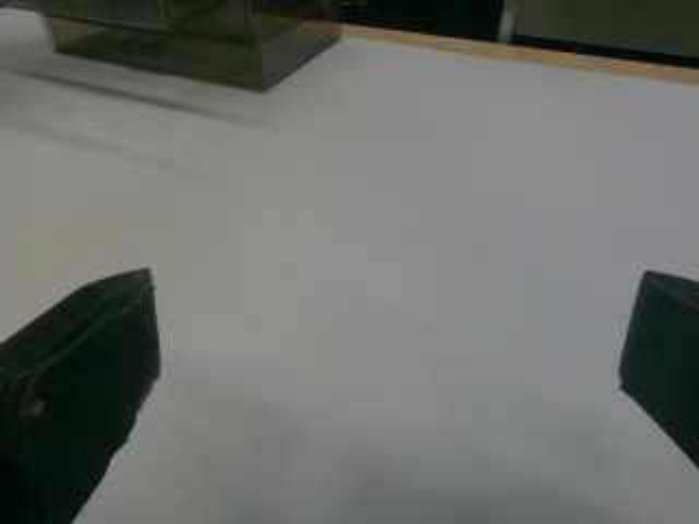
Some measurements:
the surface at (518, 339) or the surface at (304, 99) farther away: The surface at (304, 99)
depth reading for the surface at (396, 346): 185 millimeters
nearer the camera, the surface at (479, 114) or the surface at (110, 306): The surface at (110, 306)
